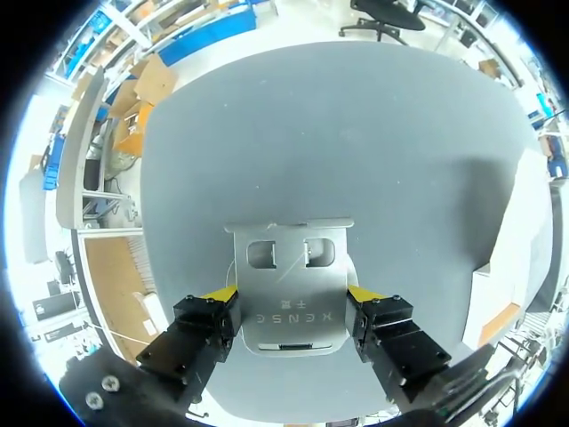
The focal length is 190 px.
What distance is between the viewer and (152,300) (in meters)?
0.869

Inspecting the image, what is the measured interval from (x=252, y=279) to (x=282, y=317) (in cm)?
2.8

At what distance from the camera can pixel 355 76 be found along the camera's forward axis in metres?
0.209

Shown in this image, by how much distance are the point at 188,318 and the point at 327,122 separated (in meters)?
0.242

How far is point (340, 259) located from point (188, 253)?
21.7cm

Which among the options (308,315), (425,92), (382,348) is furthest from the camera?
(425,92)

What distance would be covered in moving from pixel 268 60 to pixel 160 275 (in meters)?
0.391

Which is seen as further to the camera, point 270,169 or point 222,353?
point 270,169

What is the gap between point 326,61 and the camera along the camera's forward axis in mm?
214

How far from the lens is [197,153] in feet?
0.758

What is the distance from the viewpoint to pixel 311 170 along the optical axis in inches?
8.43

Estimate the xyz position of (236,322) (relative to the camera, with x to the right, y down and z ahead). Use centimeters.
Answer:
(-3.3, 5.9, 9.4)

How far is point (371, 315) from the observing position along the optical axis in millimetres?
69

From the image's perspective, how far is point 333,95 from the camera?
0.213 metres

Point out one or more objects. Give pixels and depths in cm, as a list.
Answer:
- metal phone stand (292, 267): 10.1 cm

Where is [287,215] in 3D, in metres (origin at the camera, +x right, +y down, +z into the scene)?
(-0.006, -0.005, 0.216)

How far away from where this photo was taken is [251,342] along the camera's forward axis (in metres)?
0.099

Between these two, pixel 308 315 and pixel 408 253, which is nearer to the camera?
pixel 308 315
